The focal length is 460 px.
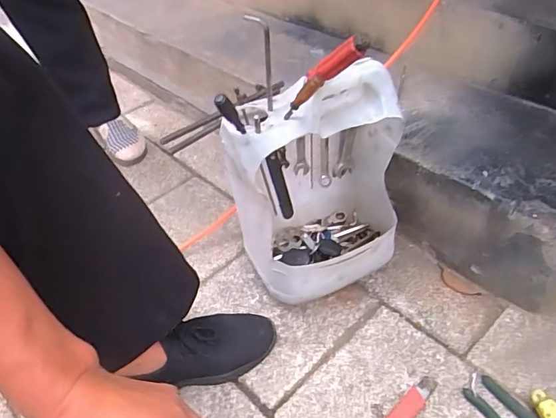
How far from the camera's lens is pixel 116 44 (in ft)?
4.176

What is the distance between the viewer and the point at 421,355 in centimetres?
66.5

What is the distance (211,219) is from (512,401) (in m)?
0.580

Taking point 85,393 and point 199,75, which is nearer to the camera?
point 85,393

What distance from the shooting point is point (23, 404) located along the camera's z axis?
1.074ft

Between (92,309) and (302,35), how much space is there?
805 millimetres

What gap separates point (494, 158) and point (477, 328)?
26.0 cm

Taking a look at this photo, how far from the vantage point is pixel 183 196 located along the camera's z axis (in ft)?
3.129

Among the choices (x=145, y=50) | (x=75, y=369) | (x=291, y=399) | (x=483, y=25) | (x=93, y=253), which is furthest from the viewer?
(x=145, y=50)

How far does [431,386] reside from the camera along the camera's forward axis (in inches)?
24.78

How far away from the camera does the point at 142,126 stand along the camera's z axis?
1.163 meters

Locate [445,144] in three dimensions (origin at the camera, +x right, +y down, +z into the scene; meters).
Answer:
(0.267, -0.102, 0.730)

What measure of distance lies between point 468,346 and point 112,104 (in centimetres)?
92.0

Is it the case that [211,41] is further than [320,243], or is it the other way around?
[211,41]

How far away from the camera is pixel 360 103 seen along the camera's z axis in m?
0.615

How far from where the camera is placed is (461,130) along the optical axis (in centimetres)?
75.2

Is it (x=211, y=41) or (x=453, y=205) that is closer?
(x=453, y=205)

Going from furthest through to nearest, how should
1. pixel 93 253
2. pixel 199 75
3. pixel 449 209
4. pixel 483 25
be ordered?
pixel 199 75, pixel 483 25, pixel 449 209, pixel 93 253

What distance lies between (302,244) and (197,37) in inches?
25.84

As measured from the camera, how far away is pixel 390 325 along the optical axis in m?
0.704

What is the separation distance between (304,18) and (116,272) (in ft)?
2.677

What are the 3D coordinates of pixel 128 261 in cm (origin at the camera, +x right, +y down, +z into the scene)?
(-17.0, 6.0, 51.8)

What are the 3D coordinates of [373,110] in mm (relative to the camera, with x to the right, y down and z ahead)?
(125, -129, 599)
